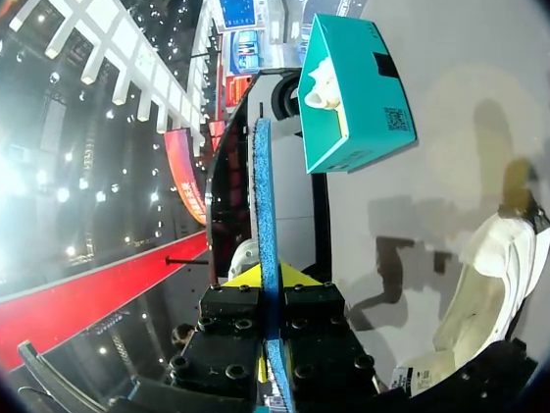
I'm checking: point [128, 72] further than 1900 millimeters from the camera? Yes
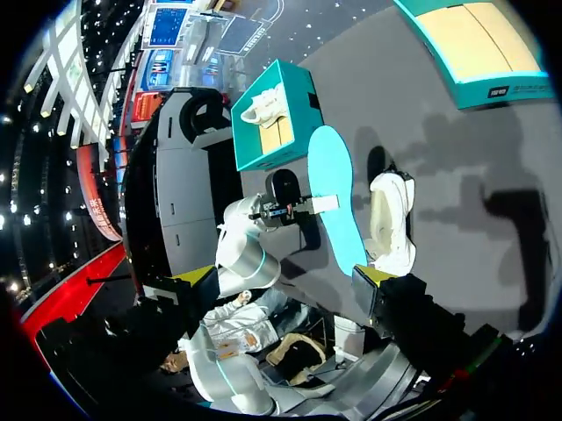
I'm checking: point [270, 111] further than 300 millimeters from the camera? Yes
